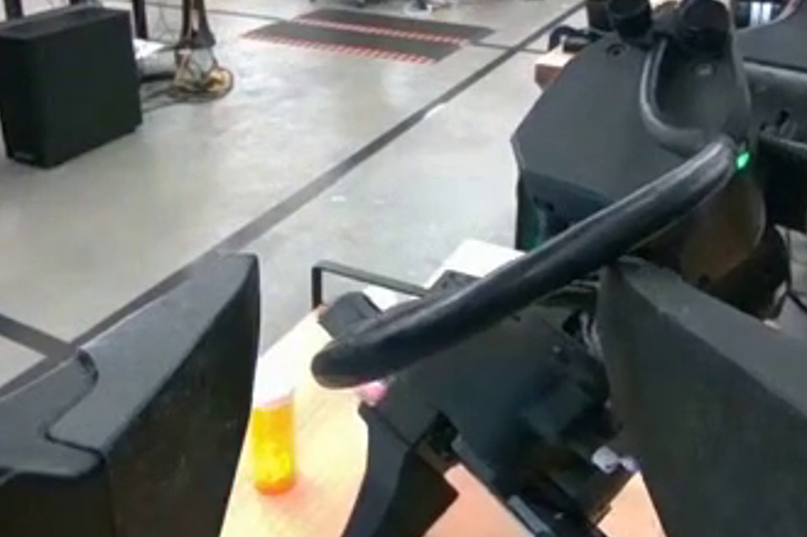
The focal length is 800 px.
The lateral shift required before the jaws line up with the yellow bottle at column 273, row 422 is 2 in left.
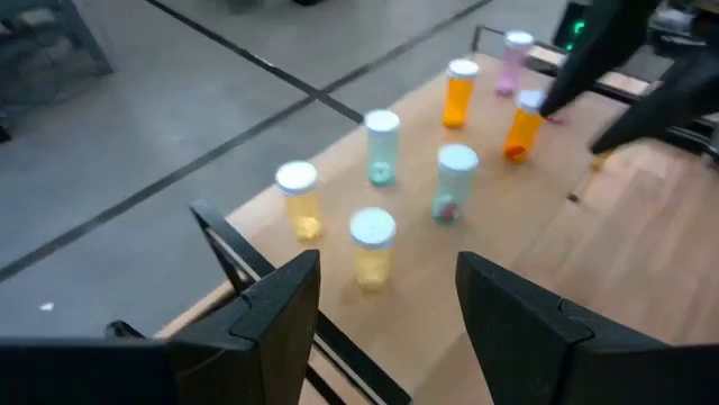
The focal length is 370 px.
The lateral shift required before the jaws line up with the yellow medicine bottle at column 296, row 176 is 2 in left.
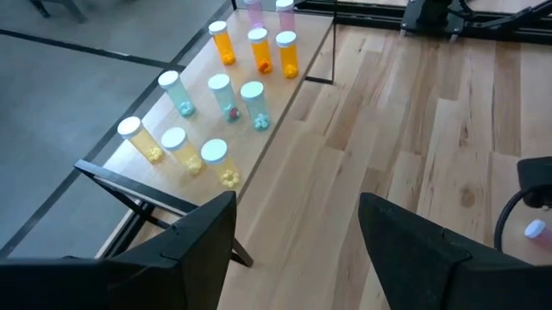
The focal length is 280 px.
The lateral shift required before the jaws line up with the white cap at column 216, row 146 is 3 in left.
